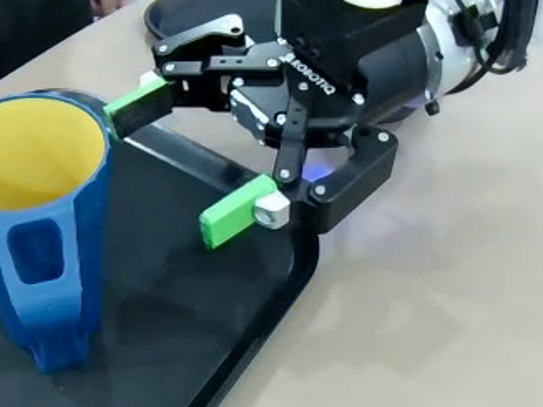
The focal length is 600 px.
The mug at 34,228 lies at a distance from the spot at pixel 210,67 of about 0.145 m.
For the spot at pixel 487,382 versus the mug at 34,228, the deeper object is the spot at pixel 487,382.
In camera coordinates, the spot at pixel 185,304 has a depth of 0.338 m.
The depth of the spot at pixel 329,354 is 0.336 m.
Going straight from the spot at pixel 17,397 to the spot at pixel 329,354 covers 0.175 m.
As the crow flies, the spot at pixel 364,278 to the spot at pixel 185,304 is 0.117 m.
